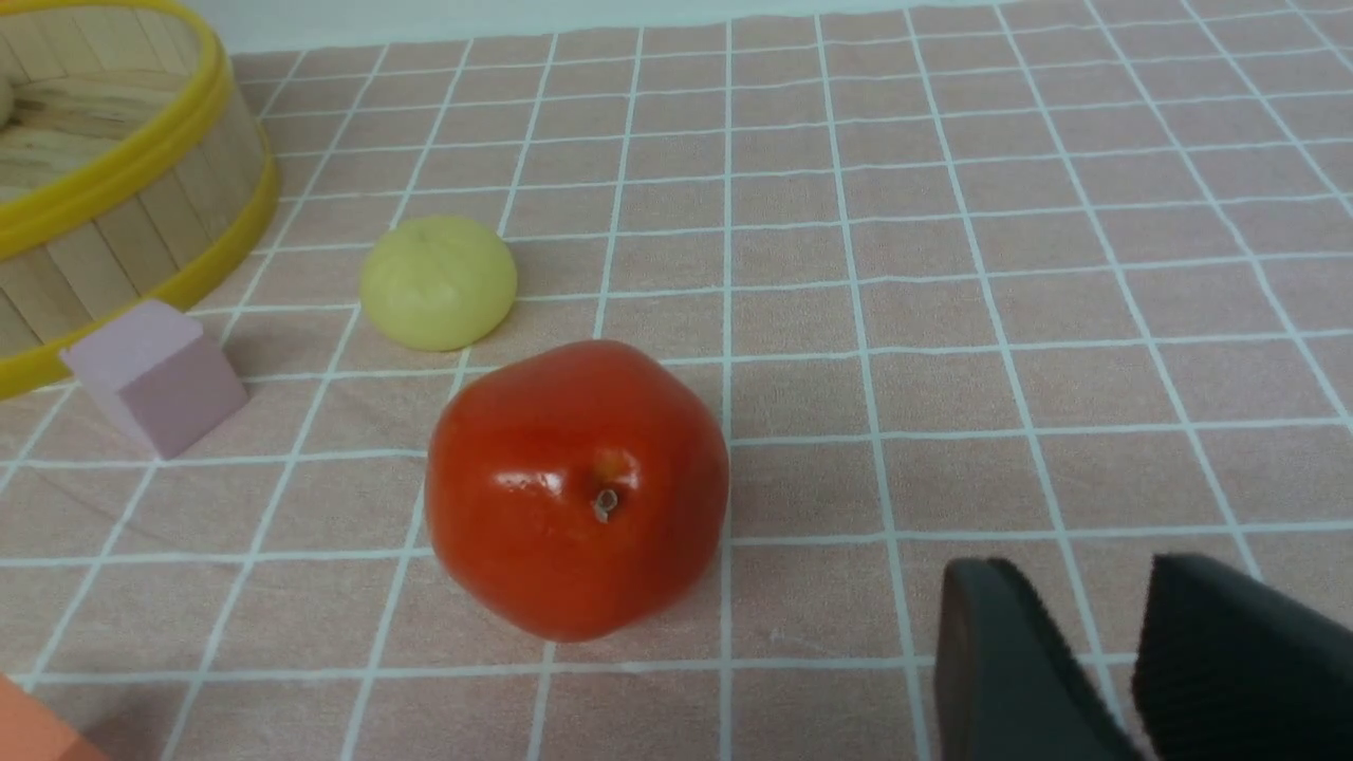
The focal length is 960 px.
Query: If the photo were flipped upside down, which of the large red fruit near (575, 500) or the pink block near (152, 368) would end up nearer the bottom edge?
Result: the pink block
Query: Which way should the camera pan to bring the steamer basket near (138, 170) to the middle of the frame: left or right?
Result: left
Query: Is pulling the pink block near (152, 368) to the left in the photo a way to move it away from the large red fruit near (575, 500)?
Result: yes
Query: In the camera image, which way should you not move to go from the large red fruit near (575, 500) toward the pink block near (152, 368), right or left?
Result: right
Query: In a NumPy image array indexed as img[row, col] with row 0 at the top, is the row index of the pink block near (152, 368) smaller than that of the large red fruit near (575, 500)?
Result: yes
